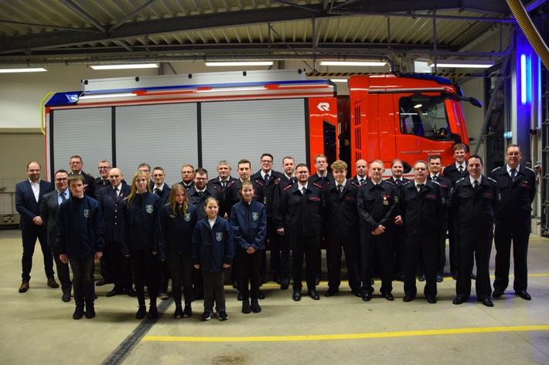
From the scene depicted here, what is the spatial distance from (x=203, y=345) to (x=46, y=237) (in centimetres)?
363

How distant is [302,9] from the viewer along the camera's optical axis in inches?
381

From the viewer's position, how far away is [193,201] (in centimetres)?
538

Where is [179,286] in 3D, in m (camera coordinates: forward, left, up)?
(4.66, 1.14, -1.26)

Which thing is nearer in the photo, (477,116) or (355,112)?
(355,112)

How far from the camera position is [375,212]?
5.12m

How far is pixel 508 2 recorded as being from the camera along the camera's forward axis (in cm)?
319

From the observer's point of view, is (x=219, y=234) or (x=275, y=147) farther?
(x=275, y=147)

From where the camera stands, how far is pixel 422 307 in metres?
4.89

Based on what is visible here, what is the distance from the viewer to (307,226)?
5.10 meters

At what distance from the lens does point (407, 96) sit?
650 centimetres

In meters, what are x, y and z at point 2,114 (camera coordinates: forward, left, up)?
(13.86, 9.76, 2.44)

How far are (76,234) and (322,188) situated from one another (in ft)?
10.4

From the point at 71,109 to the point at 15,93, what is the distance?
934cm

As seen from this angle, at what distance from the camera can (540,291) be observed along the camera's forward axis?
5.46 m

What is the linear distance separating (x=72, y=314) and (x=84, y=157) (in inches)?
115

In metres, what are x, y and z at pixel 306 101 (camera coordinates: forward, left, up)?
(6.42, -0.53, 1.35)

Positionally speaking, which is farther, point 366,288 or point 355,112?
point 355,112

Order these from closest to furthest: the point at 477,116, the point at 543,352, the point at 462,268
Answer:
the point at 543,352 → the point at 462,268 → the point at 477,116

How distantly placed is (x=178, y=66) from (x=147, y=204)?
438 inches

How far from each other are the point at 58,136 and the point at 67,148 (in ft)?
0.91

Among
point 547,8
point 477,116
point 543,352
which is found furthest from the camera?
point 477,116

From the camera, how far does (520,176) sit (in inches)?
199
